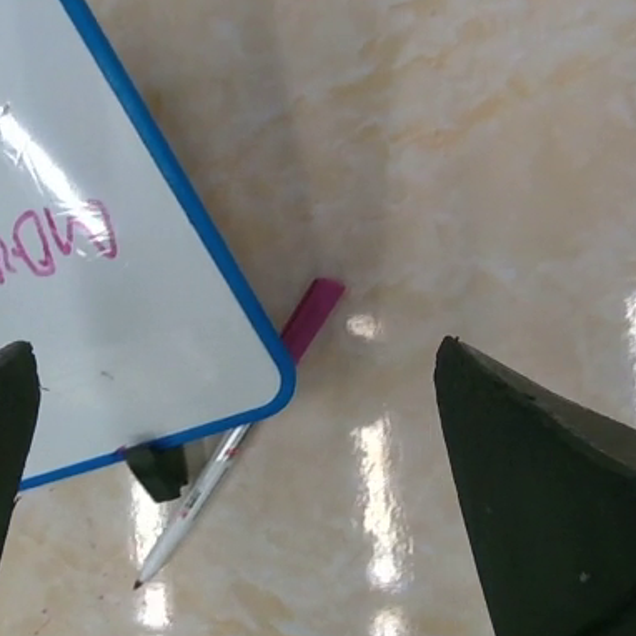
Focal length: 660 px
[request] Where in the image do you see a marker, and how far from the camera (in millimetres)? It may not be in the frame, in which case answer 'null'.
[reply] (223,462), 298 mm
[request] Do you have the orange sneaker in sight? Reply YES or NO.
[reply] NO
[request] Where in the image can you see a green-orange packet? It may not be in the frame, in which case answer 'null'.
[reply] null
